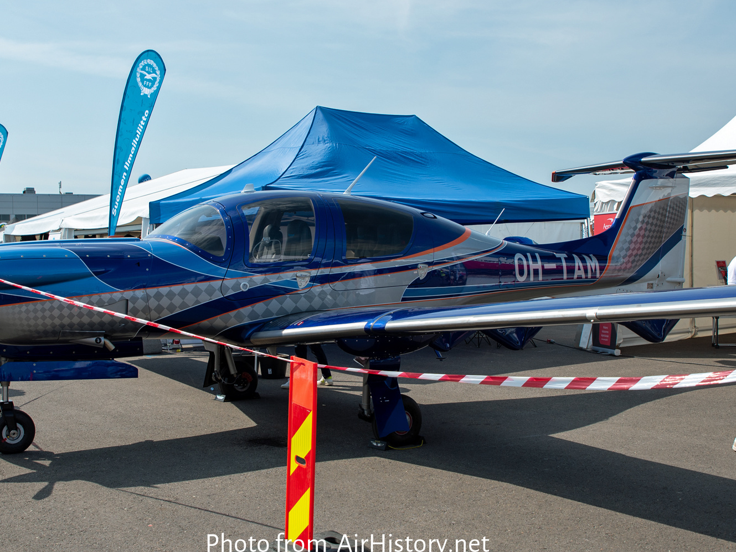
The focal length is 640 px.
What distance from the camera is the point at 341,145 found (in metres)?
10.7

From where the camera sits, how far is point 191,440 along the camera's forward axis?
5.25 metres

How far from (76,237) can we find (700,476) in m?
17.0

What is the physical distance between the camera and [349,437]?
5436 mm

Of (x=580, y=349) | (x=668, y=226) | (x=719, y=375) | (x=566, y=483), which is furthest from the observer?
(x=580, y=349)

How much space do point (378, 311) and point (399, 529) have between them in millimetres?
1778

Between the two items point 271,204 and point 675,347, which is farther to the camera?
point 675,347

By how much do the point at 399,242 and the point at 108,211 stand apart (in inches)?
415

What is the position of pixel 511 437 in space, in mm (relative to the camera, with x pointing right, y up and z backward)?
(1219, -1366, -5489)

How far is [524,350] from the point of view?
10475 millimetres

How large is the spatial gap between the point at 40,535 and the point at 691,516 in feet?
11.8

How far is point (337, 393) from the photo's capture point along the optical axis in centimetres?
739

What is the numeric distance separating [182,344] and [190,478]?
1.41m

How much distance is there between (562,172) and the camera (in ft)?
29.6

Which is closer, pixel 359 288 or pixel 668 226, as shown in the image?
pixel 359 288

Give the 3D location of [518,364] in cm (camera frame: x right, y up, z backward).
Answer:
(211, -124, -909)

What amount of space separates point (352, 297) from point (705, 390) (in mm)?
4233

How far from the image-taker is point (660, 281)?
8.48 m

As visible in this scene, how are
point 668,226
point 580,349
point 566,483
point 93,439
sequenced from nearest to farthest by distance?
point 566,483, point 93,439, point 668,226, point 580,349

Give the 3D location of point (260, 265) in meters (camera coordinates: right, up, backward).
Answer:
(-0.91, 0.09, -5.32)

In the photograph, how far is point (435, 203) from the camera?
9.36 metres

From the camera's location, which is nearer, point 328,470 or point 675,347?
point 328,470

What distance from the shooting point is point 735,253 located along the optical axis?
1256cm
